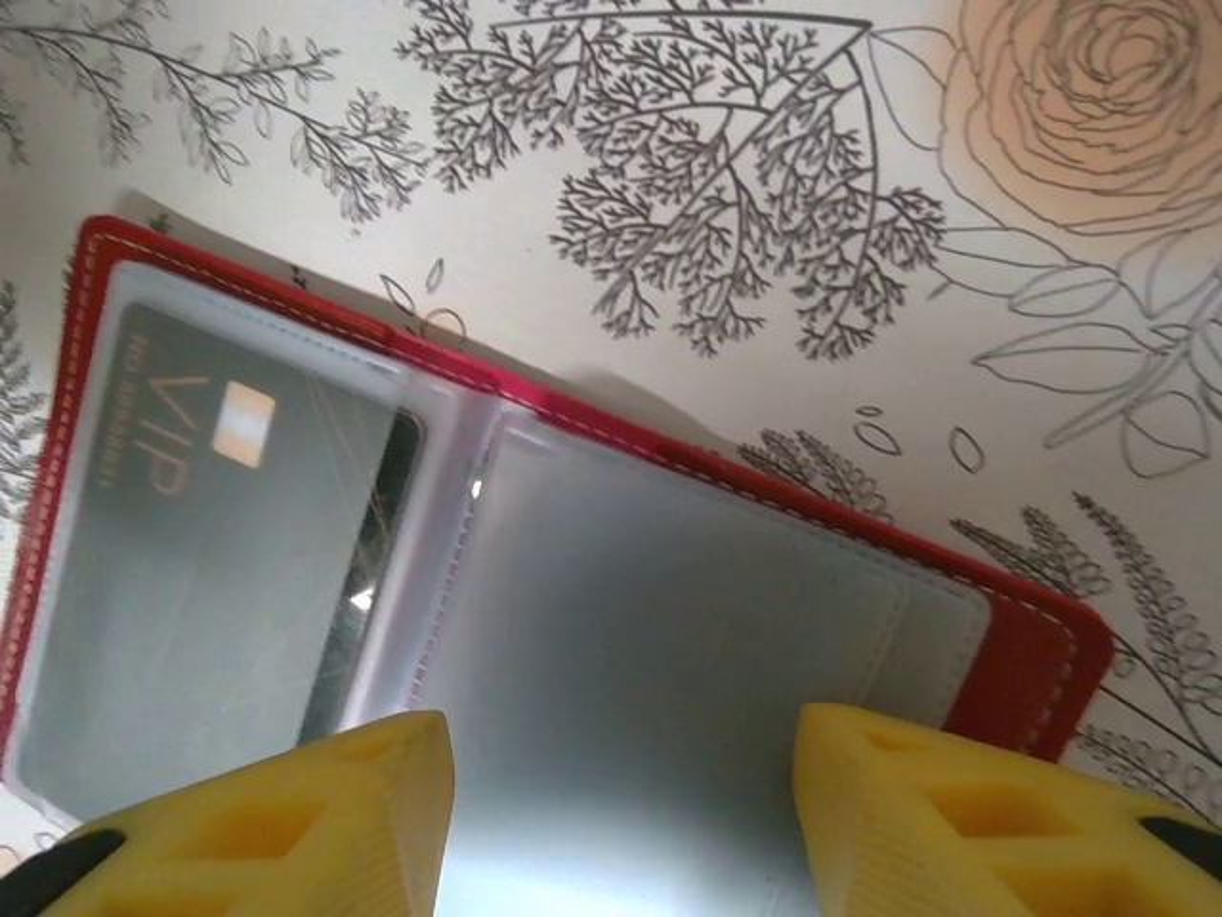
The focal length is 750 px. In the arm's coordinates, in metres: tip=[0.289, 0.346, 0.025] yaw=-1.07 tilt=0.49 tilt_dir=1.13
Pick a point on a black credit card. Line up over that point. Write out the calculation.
Black credit card: pixel (243, 488)
Where the gripper would land: (644, 716)
Error right in the image ≈ -0.058 m
Error up in the image ≈ 0.031 m
Image right, in the arm's axes = (cos(yaw), sin(yaw)) = (cos(-1.07), sin(-1.07)) = (0.480, -0.877)
Image up, in the arm's axes = (-sin(yaw), cos(yaw)) = (0.877, 0.480)
Move = error right × image right + error up × image up = -0.058 × (0.480, -0.877) + 0.031 × (0.877, 0.480) = (-0.001, 0.066) m
Goal = tip + move = (0.289, 0.346) + (-0.001, 0.066) = (0.288, 0.412) m
Distance to move = √((-0.001)² + 0.066²) = 0.066 m
Lined up before the move (within 0.02 m)? 0.066 ≥ 0.02, so no
